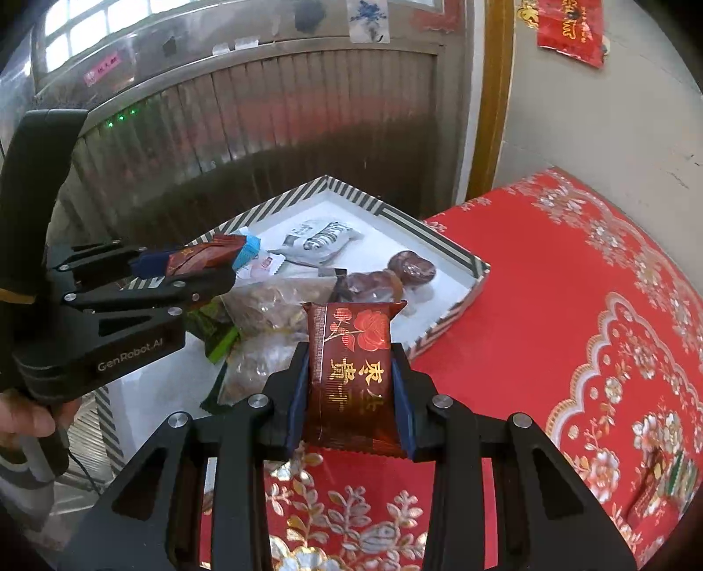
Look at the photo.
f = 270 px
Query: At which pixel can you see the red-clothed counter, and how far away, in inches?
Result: (x=570, y=272), 9.2 inches
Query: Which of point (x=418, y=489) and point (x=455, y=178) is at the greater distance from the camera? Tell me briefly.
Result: It's point (x=455, y=178).
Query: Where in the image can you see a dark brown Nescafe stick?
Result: This image doesn't seem to have a dark brown Nescafe stick in it.
